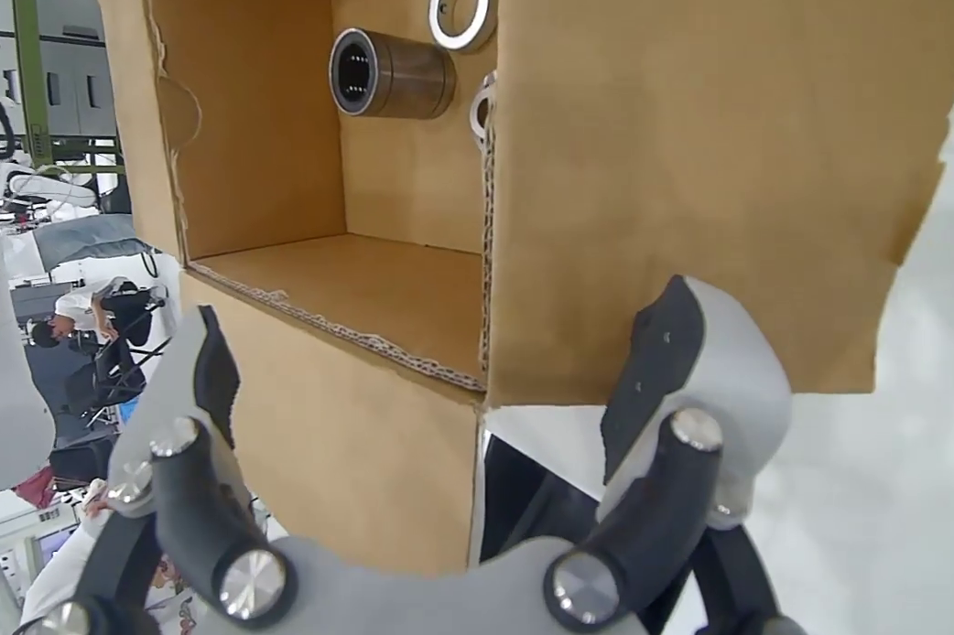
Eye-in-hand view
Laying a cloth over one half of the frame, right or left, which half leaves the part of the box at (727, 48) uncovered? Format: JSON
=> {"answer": "left"}
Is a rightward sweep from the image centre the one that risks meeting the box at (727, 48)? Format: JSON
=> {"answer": "yes"}
